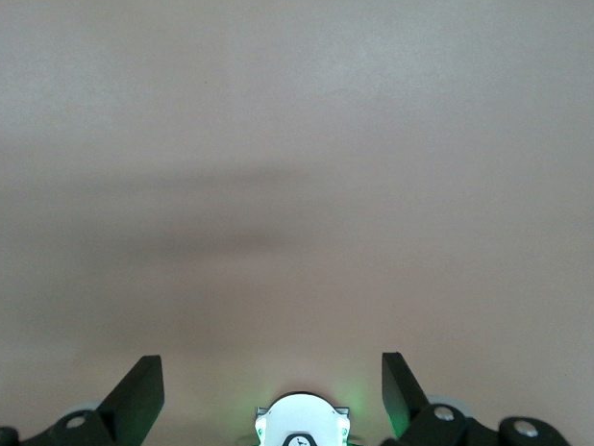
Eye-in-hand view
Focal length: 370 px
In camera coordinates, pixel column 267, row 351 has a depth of 70.6 cm.
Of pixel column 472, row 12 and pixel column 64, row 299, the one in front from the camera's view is pixel column 472, row 12.
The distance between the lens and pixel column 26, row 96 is 58.7 cm.
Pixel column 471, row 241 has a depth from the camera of 62.4 cm.
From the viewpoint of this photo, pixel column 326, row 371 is 71.3 cm away.
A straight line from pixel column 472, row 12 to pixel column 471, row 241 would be 35.0 cm long.
